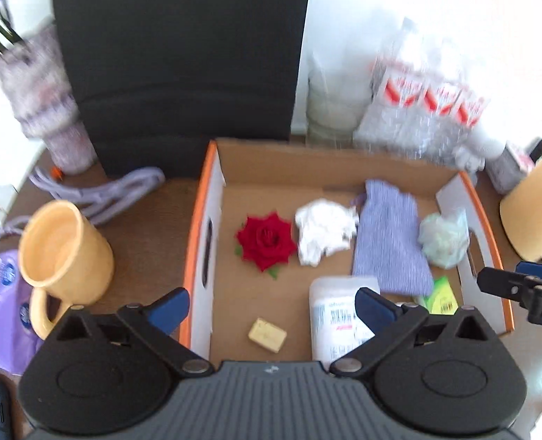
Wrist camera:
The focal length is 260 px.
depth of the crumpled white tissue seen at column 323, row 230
10.6 inches.

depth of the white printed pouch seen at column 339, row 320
7.9 inches.

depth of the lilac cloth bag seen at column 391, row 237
10.8 inches.

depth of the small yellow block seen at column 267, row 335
8.7 inches.

